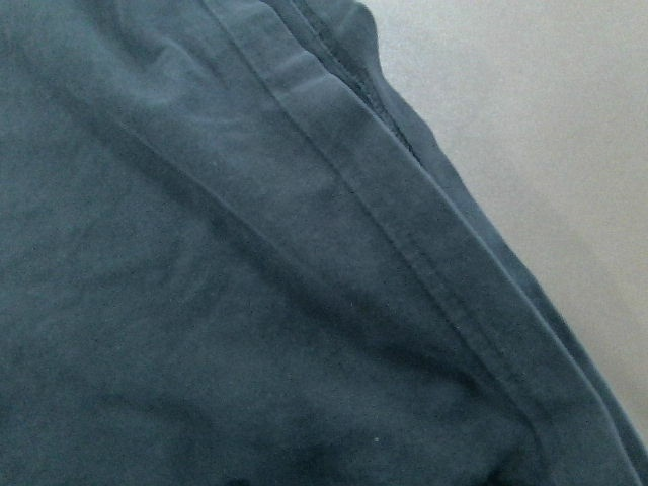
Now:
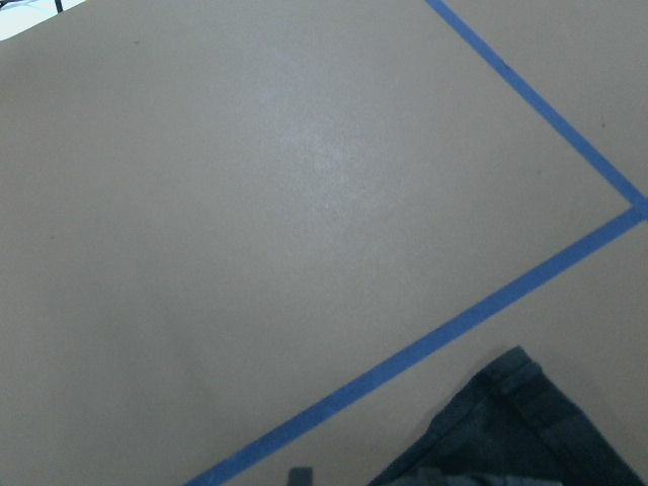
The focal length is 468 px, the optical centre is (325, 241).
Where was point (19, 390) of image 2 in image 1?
out of view
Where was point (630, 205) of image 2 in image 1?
out of view
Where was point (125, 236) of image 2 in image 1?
out of view
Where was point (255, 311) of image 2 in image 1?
out of view
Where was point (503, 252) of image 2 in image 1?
out of view
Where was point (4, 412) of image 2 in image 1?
out of view
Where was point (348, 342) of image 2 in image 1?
out of view
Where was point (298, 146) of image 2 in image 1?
out of view
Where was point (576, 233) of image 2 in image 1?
out of view
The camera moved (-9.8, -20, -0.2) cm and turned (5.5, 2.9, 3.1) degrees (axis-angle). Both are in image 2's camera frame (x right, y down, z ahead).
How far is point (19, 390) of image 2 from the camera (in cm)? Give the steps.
Match in image 1: out of view, so can't triangulate
Estimated depth ~ 27.0 cm
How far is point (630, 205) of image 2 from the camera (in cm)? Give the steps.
Match in image 1: out of view, so can't triangulate
Estimated depth ~ 27.5 cm
